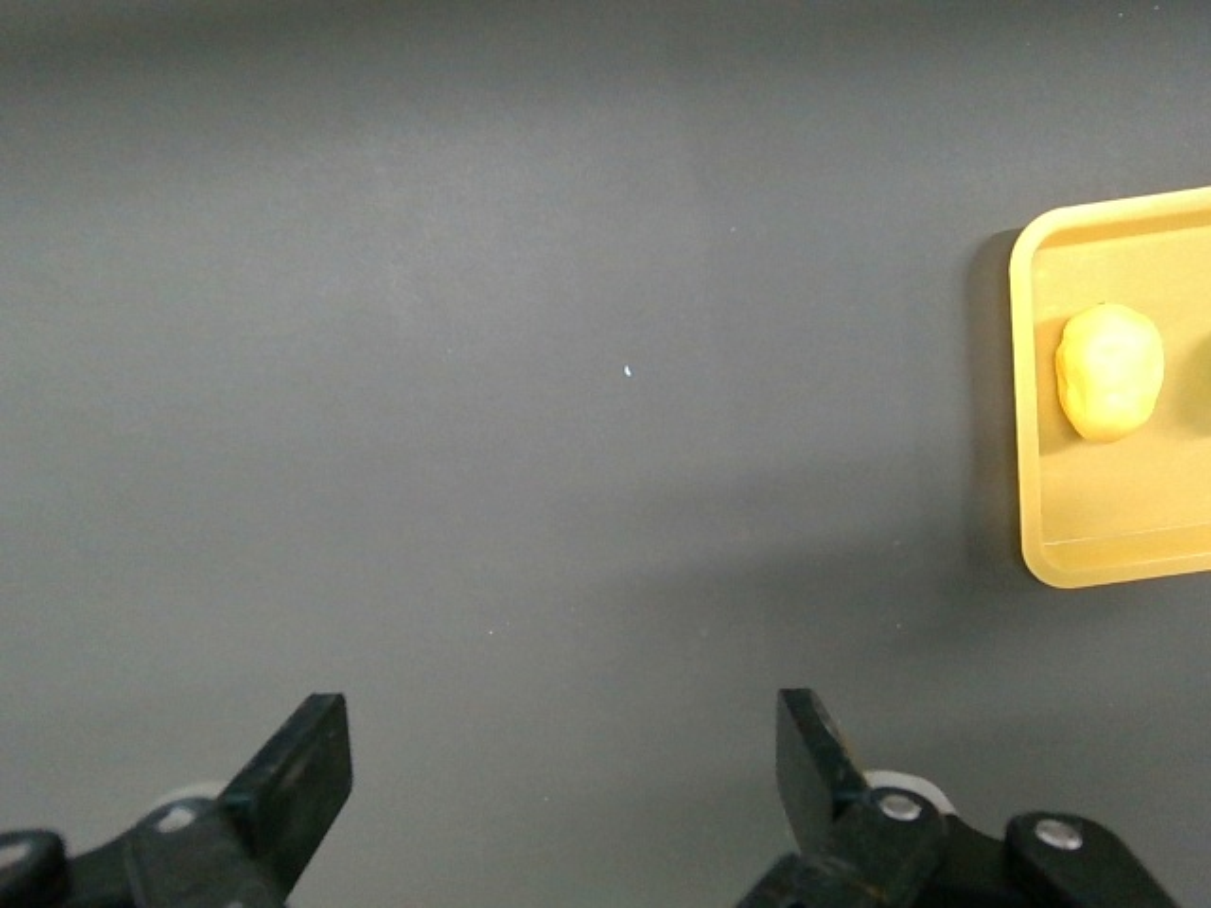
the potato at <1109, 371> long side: 9 cm
